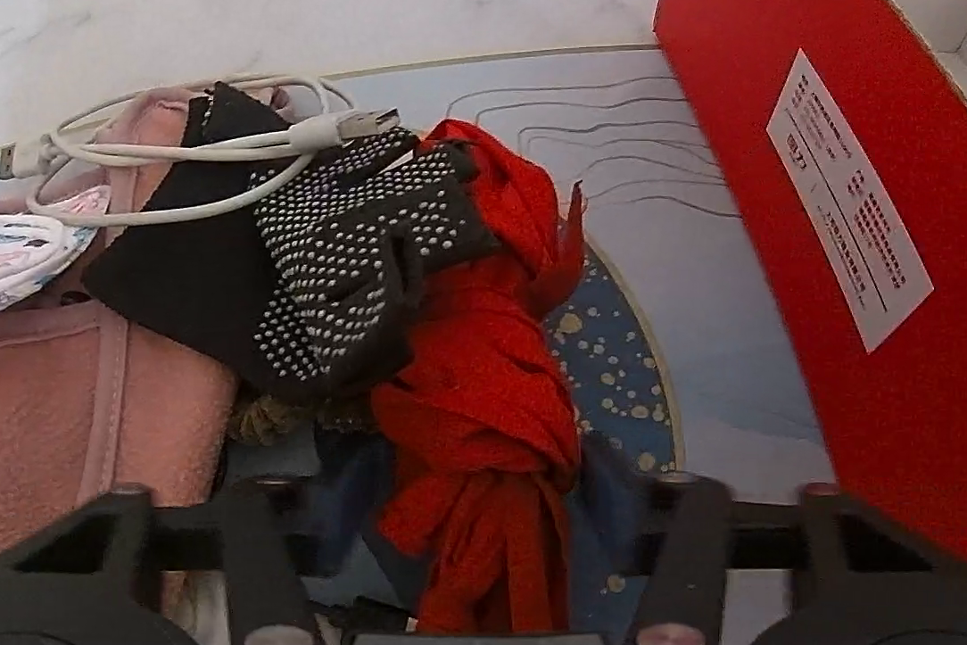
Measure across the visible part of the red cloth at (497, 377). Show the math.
Physical size ≈ 3.5 cm
Edges: (398, 376), (565, 379)
Size in pixels = √((565 - 398)² + (379 - 376)²) = 167 px
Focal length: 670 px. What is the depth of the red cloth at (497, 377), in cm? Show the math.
Distance = focal length × physical size / size in pixels = 670 × 3.5 / 167 = 14.0 cm
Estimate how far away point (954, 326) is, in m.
0.118
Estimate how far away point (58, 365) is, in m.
0.152
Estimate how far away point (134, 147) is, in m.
0.178
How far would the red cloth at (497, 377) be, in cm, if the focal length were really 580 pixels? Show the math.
Distance = focal length × physical size / size in pixels = 580 × 3.5 / 167 = 12.2 cm
